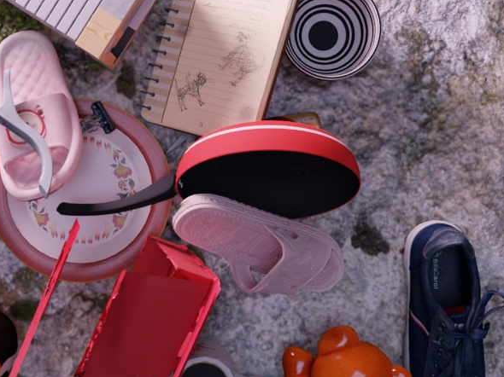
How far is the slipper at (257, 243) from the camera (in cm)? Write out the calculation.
Opposite edges: (172, 222), (341, 277)
Actual size parallel to the image plane ~ 20.9 cm
Size in pixels = sqrt((341 - 172)**2 + (277 - 222)**2) = 178 px
Focal length ~ 780 px
Depth = focal length * actual size / size in pixels = 780 * 20.9 / 178 = 91.6 cm
